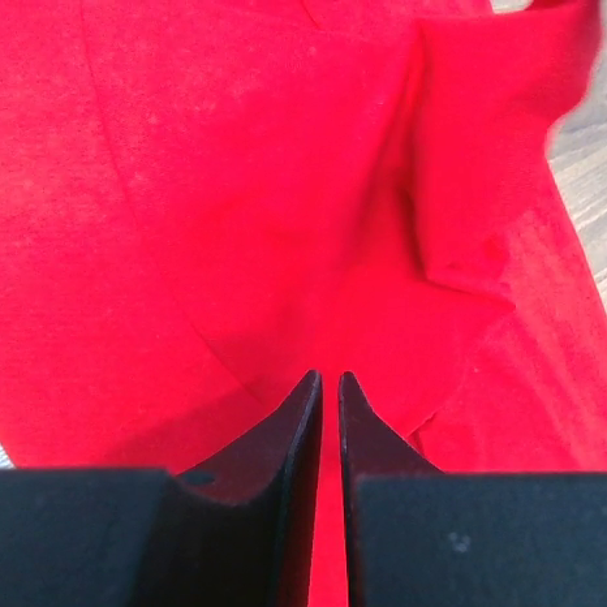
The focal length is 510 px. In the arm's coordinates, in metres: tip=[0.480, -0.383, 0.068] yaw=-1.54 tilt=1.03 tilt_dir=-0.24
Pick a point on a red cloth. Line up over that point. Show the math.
Red cloth: pixel (199, 202)
Going straight down, the gripper lands at: (292, 380)
Error right in the image ≈ -0.034 m
Error up in the image ≈ 0.060 m
Image right, in the arm's axes = (cos(yaw), sin(yaw)) = (cos(-1.54), sin(-1.54)) = (0.031, -1.000)
Image up, in the arm's axes = (-sin(yaw), cos(yaw)) = (1.000, 0.031)
Move = error right × image right + error up × image up = -0.034 × (0.031, -1.000) + 0.060 × (1.000, 0.031) = (0.059, 0.036) m
New position = tip + move = (0.480, -0.383) + (0.059, 0.036) = (0.539, -0.347) m
Distance to move = √(0.059² + 0.036²) = 0.069 m
Lined up already (within 0.02 m)? 0.069 ≥ 0.02, so no
